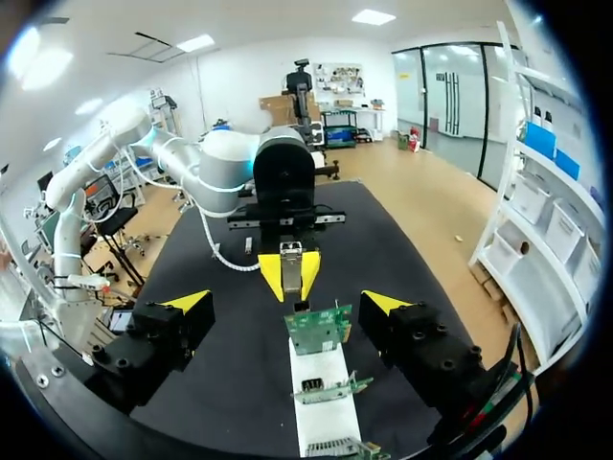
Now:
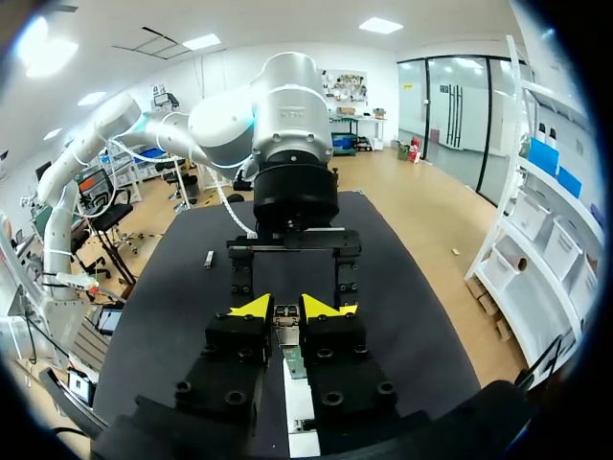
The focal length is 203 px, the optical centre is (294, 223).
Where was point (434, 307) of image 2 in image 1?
[432, 286]
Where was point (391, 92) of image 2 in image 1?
[387, 82]
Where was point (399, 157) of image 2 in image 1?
[399, 147]
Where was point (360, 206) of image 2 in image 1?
[359, 195]
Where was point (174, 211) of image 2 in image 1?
[179, 211]
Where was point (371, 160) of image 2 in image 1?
[371, 151]
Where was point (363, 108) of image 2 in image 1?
[361, 100]
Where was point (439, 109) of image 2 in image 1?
[436, 98]
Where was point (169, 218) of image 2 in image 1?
[173, 218]
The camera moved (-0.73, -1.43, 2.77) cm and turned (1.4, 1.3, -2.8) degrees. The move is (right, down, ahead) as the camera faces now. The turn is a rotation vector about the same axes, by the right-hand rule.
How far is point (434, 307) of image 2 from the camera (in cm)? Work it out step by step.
Match in image 1: (432, 286)
Lens distortion: too large to triangulate
Depth by eye ≈ 28.7 cm
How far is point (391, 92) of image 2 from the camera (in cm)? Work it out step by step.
Match in image 1: (387, 82)
Lens distortion: too large to triangulate
Depth by eye ≈ 330.3 cm
